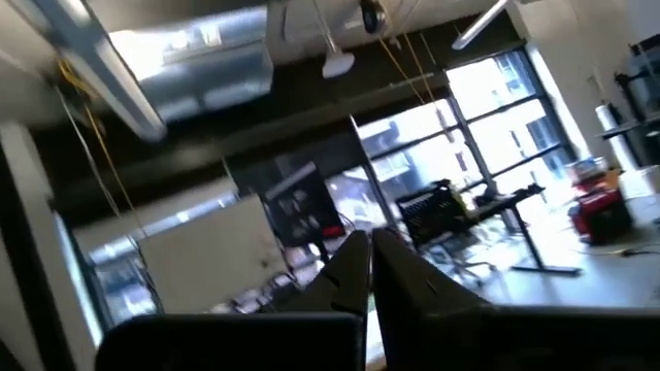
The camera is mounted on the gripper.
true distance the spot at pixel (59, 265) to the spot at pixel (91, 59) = 2.3 m
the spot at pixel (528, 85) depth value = 4.6 m
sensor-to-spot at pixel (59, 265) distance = 2.9 m
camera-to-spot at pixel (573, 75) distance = 4.1 m
